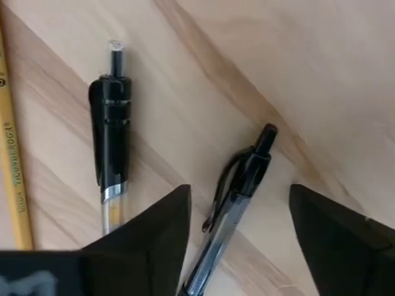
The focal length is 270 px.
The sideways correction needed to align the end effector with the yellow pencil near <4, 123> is 7.5 cm to the left.
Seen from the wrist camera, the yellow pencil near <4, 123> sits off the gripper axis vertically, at 3.5 cm up.
